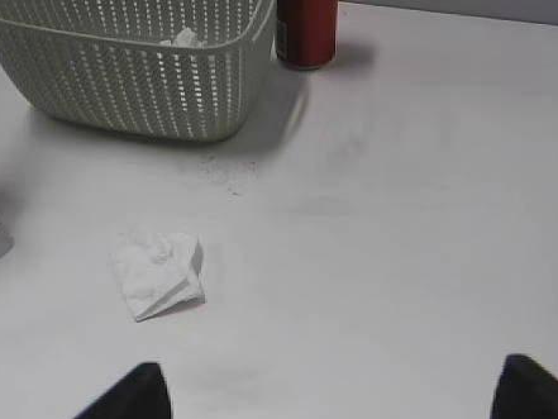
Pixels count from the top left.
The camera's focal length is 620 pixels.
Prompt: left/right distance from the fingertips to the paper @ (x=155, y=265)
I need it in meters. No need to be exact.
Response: Left: 0.11 m.

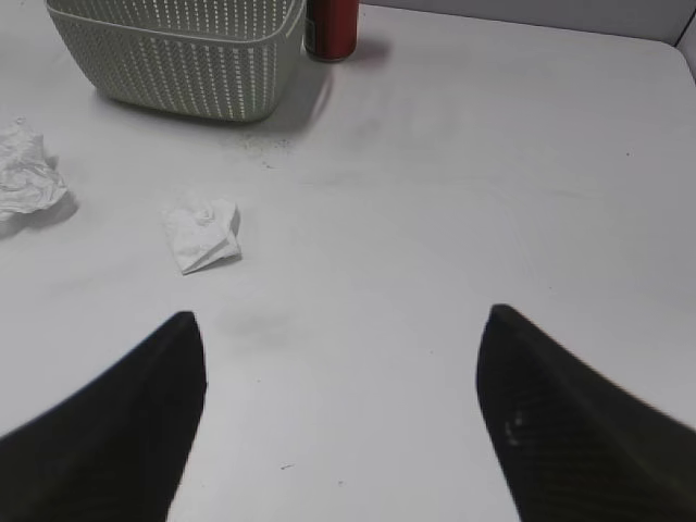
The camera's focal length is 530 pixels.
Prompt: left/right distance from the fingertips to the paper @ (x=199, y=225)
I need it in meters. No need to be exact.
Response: Left: 0.11 m.

